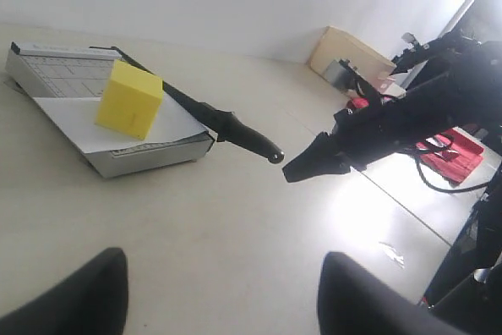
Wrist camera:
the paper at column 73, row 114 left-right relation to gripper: Left
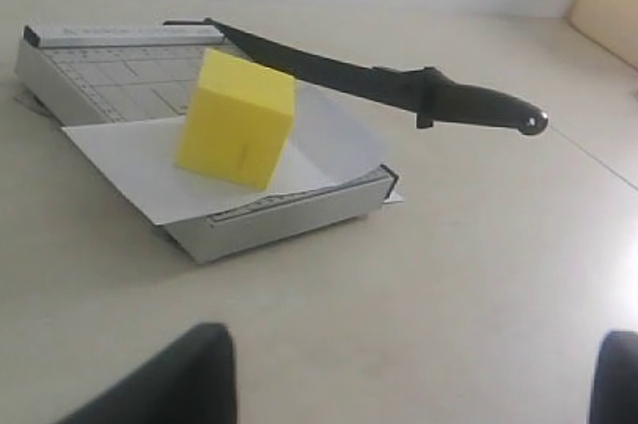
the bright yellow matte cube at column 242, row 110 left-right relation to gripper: Left
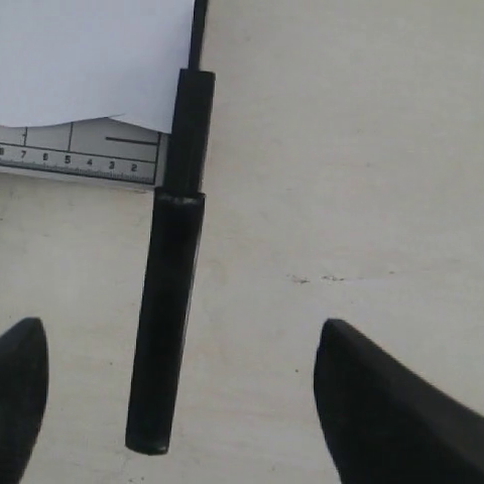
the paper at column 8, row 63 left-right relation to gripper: Left
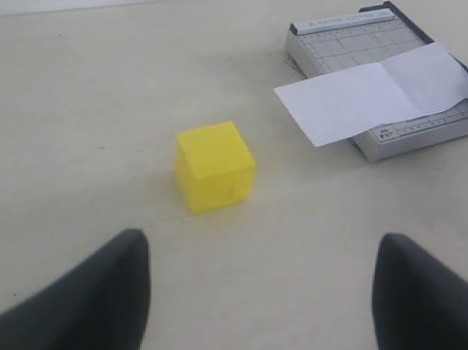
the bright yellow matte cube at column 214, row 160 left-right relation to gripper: Left
